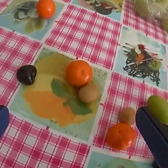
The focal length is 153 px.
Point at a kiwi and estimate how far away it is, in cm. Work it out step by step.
Position in the image: (88, 92)
Edges: (79, 99), (98, 86)
Apparent size = √((98 - 79)² + (99 - 86)²) = 23 px
Actual size ≈ 3.0 cm
Distance = focal length · actual size / apparent size = 153 · 3.0 / 23 = 20.0 cm
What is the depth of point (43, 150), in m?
0.165
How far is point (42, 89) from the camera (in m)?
0.210
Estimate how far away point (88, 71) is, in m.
0.206
